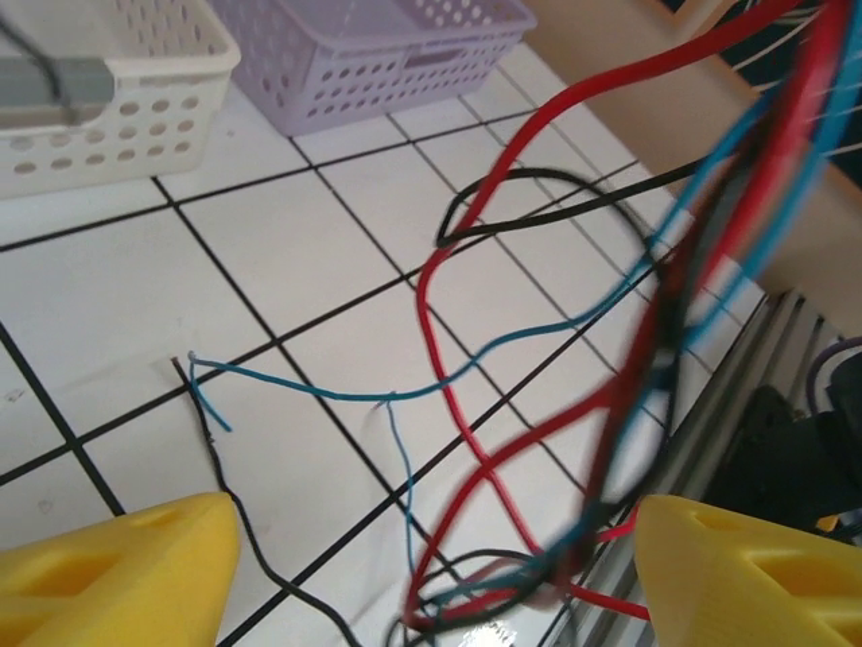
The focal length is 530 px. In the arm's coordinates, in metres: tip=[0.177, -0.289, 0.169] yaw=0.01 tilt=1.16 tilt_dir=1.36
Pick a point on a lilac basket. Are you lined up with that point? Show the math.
Lilac basket: pixel (327, 64)
Spot straight below the gripper: (251, 630)
Offset right in the picture ≈ -0.028 m (measured parallel to the ground, though from here the point appears right of the landing spot)
Offset up in the picture ≈ 0.288 m
Picture right, in the arm's axes = (cos(yaw), sin(yaw)) = (cos(0.01), sin(0.01)) = (1.000, 0.010)
Picture up, in the arm's axes = (-sin(yaw), cos(yaw)) = (-0.010, 1.000)
Move = offset right · picture right + offset up · picture up = -0.028 · (1.000, 0.010) + 0.288 · (-0.010, 1.000) = (-0.031, 0.288) m
Goal = tip + move = (0.177, -0.289) + (-0.031, 0.288) = (0.146, -0.001) m
Length of the move = √((-0.031)² + 0.288²) = 0.290 m
Lined up (within 0.02 m)? 0.290 ≥ 0.02, so no
